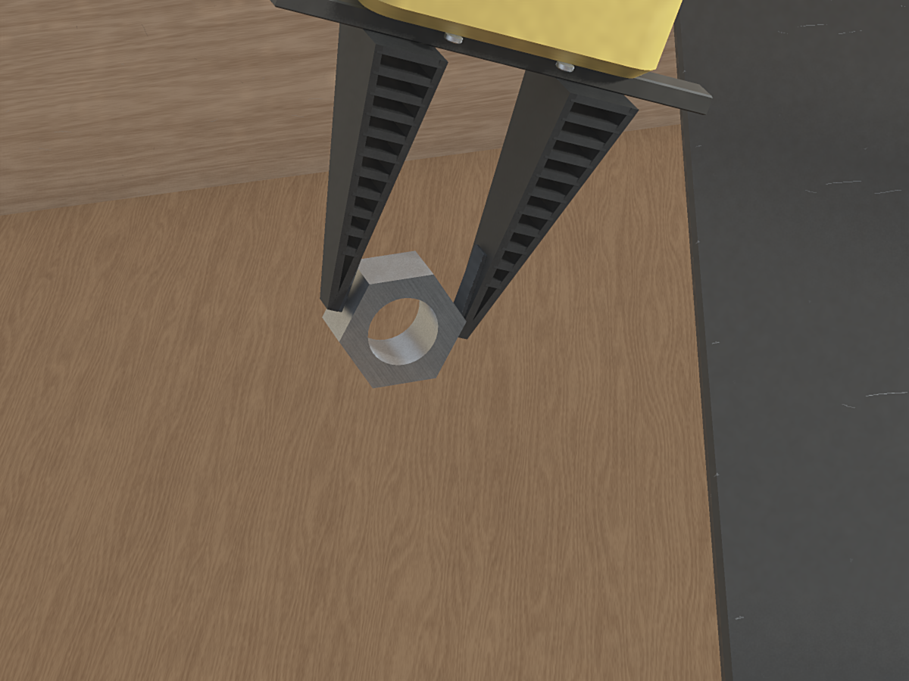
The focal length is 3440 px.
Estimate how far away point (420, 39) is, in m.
0.920
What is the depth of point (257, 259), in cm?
316.4
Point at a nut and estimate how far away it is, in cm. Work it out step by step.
Pixel: (411, 346)
Opposite edges: (358, 268), (436, 377)
Span in the image = sqrt((436 - 358)^2 + (377 - 268)^2) = 134 px
Physical span ≈ 3.9 cm
Distance from the camera = focal length * physical span / span in the image = 3440 * 3.9 / 134 = 100.1 cm
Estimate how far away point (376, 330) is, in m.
2.981
